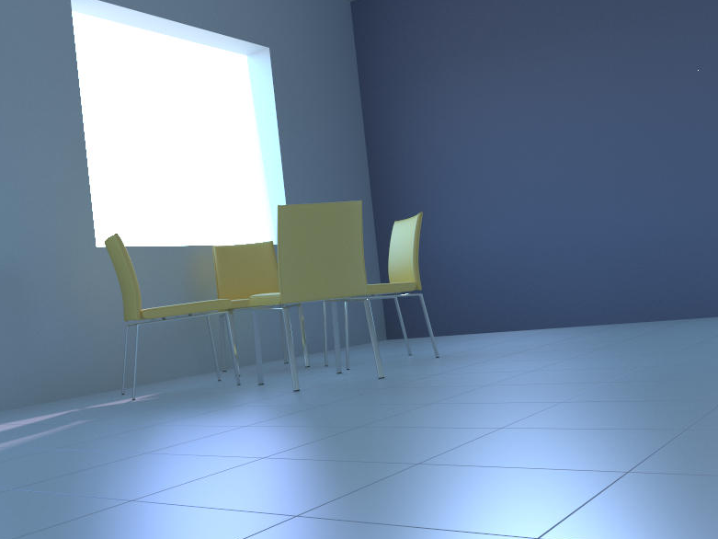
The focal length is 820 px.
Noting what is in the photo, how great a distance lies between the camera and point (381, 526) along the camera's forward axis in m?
1.12

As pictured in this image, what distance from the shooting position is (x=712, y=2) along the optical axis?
4.63 metres

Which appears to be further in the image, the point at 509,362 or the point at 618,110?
the point at 618,110

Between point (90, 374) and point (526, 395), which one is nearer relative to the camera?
point (526, 395)

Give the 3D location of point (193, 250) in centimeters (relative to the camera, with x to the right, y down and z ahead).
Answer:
(-92, -10, 451)

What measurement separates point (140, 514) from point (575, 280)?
13.7 feet

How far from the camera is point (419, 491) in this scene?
130cm

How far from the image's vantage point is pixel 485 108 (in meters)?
5.45

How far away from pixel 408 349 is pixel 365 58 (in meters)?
2.66

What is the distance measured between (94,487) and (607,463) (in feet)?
3.22

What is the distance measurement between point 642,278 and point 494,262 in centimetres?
97

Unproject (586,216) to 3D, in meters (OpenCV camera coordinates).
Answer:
(1.40, -0.33, 5.08)

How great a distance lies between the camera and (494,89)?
17.8ft

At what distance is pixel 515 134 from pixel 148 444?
3.83 m

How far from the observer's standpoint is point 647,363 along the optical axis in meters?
2.73

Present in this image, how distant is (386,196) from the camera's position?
5.93 m

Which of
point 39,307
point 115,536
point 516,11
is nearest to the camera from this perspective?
point 115,536

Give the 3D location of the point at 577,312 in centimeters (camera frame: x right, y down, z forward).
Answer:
(137, 27, 513)

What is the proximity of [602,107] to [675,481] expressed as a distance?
163 inches

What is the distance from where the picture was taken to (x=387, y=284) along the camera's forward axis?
12.5 feet

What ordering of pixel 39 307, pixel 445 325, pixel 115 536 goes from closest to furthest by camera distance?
1. pixel 115 536
2. pixel 39 307
3. pixel 445 325

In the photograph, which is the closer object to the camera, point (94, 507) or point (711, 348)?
point (94, 507)

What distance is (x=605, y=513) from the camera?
3.53 ft
